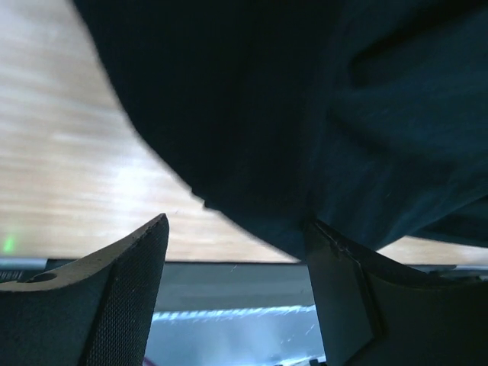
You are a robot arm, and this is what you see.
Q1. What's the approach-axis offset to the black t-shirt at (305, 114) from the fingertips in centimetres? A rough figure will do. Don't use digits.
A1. two centimetres

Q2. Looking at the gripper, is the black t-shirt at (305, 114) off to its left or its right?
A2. right

